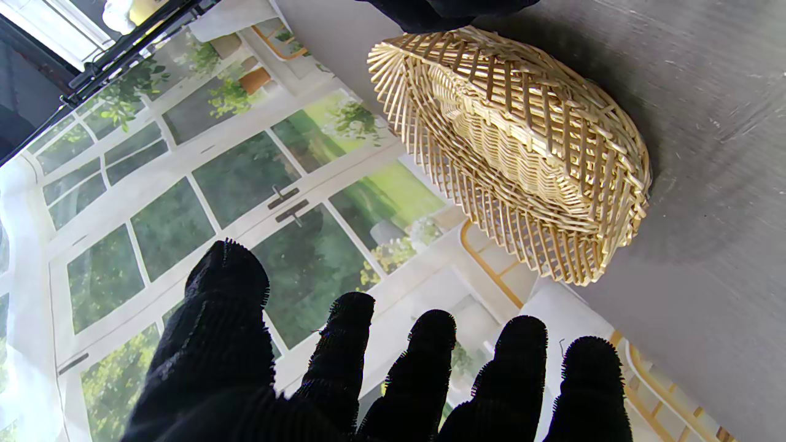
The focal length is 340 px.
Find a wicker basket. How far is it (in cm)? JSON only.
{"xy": [541, 170], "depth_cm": 32.6}
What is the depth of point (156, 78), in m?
0.99
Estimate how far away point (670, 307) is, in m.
0.31
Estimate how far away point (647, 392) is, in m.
0.44
